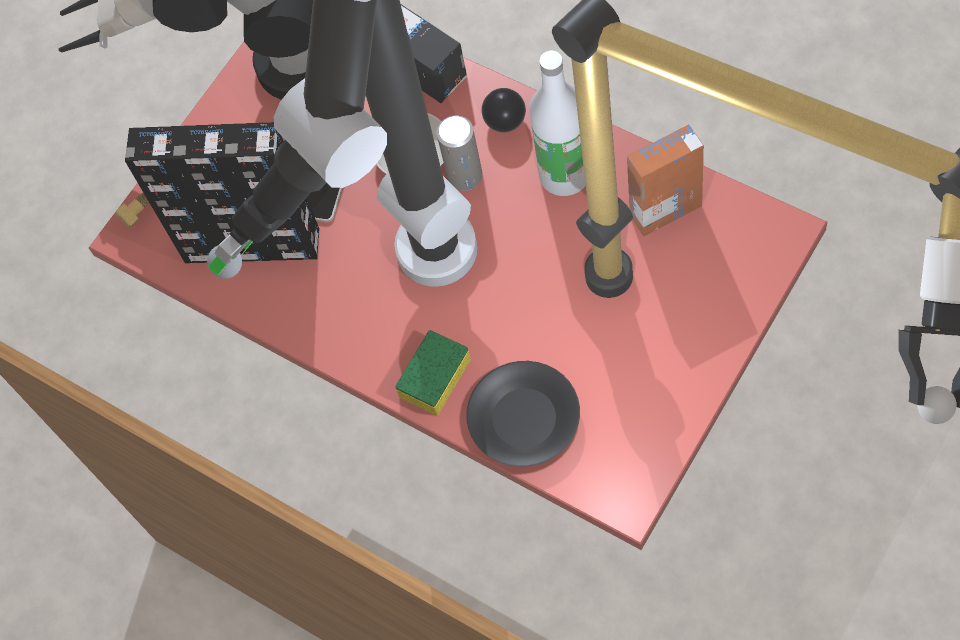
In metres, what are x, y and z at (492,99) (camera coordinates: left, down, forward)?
(-0.019, -0.327, 2.464)

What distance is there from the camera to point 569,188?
2437 millimetres

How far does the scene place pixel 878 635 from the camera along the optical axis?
9.790 feet

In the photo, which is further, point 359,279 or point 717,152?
point 717,152

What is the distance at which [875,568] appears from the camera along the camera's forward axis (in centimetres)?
303.6

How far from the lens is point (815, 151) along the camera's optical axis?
341.4 centimetres

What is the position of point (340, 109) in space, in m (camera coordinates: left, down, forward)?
(0.156, -0.235, 1.855)

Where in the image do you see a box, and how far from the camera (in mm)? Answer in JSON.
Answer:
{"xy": [665, 180], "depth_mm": 2299}

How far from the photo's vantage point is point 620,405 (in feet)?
7.565

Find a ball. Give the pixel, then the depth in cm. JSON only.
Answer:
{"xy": [937, 405], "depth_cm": 185.3}

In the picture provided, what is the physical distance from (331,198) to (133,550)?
3.454 ft

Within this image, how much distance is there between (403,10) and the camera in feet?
8.258

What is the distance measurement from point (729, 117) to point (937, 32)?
0.482 metres

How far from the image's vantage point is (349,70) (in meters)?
1.832

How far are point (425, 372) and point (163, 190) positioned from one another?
0.439m

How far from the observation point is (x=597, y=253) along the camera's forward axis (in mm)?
2290

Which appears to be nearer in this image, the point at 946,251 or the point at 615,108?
the point at 946,251

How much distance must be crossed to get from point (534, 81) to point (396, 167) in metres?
1.453

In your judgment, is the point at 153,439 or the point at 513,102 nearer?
the point at 153,439
